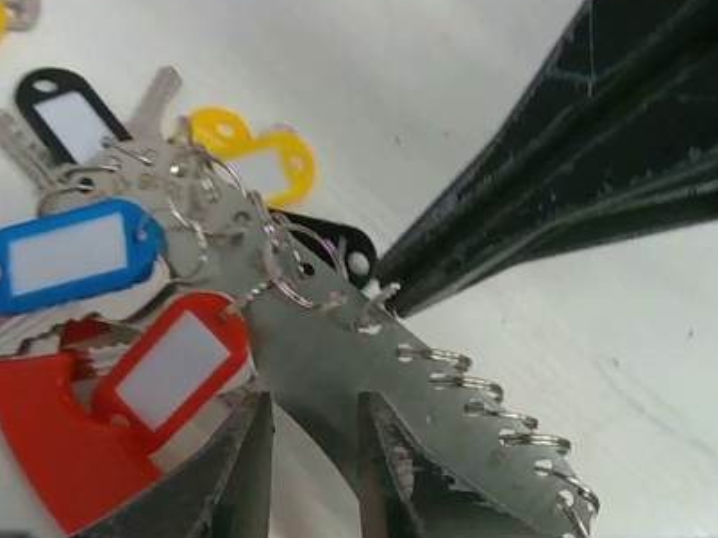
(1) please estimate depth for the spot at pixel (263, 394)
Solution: ~14.7 cm.
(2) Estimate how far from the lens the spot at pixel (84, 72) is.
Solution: ~21.0 cm.
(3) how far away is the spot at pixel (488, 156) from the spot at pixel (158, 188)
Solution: ~8.3 cm.
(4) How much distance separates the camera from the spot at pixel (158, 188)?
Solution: ~16.7 cm.
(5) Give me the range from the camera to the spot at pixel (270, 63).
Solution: ~23.8 cm.
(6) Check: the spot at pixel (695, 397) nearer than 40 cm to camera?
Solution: Yes.
